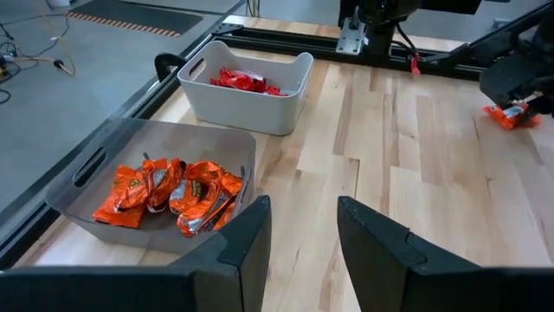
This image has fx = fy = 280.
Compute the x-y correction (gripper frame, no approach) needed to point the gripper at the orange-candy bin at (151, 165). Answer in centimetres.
16.4 centimetres left, then 6.6 centimetres down.
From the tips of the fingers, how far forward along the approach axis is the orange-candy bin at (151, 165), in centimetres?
21.5 centimetres.
